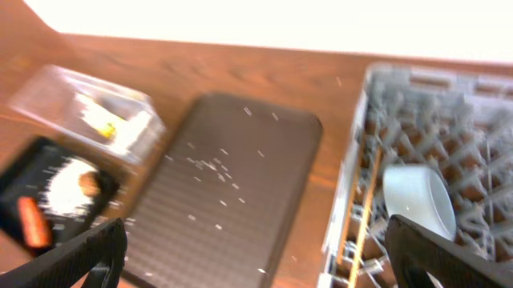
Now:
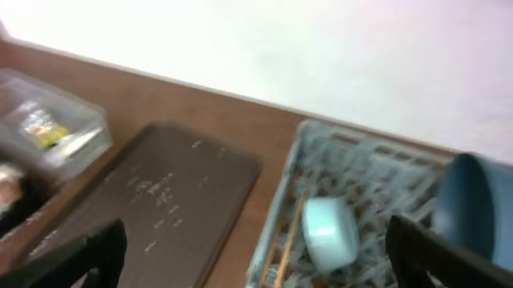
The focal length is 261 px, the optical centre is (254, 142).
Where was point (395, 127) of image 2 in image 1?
[500, 50]
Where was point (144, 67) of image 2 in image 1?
[179, 34]
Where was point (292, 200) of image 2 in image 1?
[365, 163]
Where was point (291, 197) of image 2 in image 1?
[364, 160]
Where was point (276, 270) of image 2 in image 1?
[355, 247]
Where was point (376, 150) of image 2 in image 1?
[474, 91]
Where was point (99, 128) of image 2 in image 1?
[149, 113]
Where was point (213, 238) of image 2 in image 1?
[281, 215]
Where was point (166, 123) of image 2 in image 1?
[212, 94]
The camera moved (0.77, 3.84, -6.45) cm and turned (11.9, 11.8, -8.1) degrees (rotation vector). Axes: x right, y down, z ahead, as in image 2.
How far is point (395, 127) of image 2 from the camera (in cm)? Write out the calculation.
Match in image 1: (500, 50)
Lens distortion: small
Corrected for the turn = (500, 50) rotated by (-11.9, -11.8, 8.1) degrees = (413, 142)
Shift in x = 413 - 395 = 18 px
Pixels from centre = 413 - 254 = 159 px
Depth = (focal length · move right - pixels from centre · move ahead) / shift = (261 · 0.77 - 159 · (-6.45)) / 18 = (200.97 - (-1025.55)) / 18 = 1226.52 / 18 = 68.1 cm
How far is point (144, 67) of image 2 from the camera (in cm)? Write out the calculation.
Match in image 1: (179, 34)
Lens distortion: small
Corrected for the turn = (179, 34) rotated by (-11.9, -11.8, 8.1) degrees = (137, 74)
Shift in x = 137 - 144 = -7 px, too small to triangulate
Estimated depth ≈ 78.0 cm
